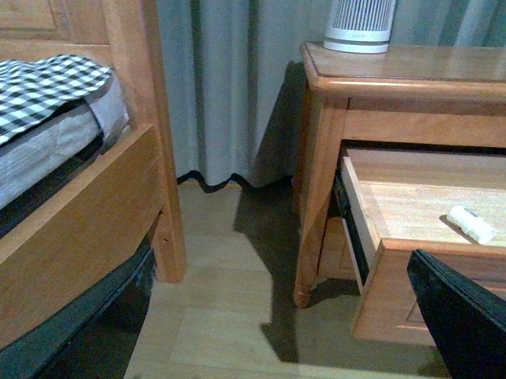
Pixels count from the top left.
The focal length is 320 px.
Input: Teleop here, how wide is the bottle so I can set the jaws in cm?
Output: Probably around 2.4 cm.
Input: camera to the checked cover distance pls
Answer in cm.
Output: Maybe 36.9 cm.
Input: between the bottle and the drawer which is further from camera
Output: It would be the bottle.
